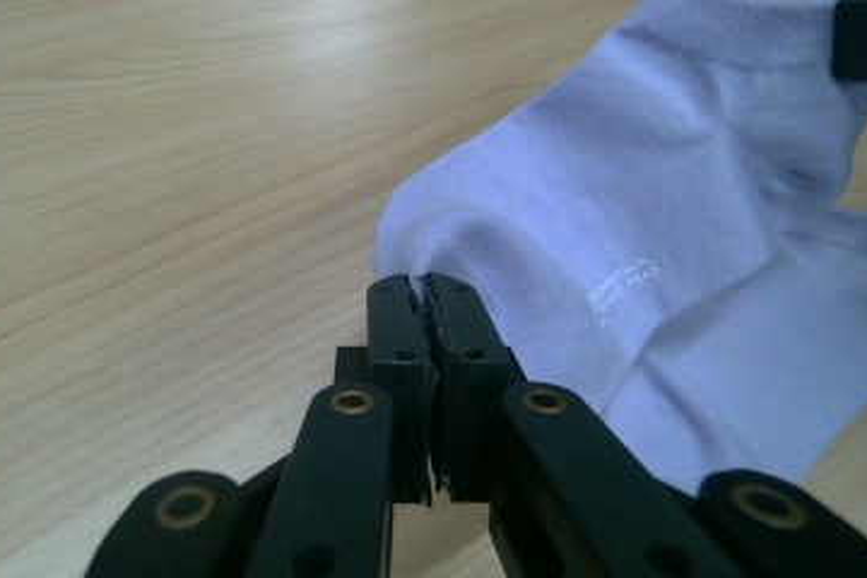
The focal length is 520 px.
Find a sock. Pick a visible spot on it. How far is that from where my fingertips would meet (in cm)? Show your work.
Where the fingertips would meet: at (408, 324), depth ~ 11.4 cm
Sock: at (612, 205), depth ~ 15.6 cm
Ahead = object depth - fingertip depth = 15.6 - 11.4 = 4.2 cm
Right of the fingertips ~ 6.5 cm
Down from the fingertips ~ -3.3 cm
Distance = sqrt(ahead**2 + right**2 + down**2) = sqrt(4.2**2 + 6.5**2 + (-3.3)**2) = 8.4 cm
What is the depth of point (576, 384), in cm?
12.5
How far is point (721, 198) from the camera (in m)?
0.15
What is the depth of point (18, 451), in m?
0.15
